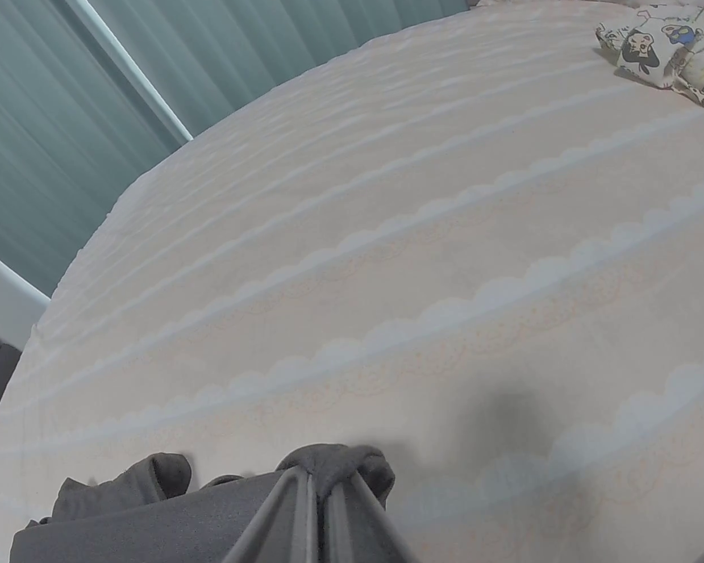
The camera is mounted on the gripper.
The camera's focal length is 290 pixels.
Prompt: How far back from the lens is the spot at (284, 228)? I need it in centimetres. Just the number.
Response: 24.3

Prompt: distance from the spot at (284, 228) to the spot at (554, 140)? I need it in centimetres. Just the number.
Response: 22.7

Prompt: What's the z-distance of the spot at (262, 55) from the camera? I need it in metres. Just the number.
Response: 1.039

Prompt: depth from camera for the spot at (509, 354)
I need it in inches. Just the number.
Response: 4.6

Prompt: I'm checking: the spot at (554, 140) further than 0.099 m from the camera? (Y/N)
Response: Y

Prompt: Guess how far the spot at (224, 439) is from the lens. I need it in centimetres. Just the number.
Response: 13.3

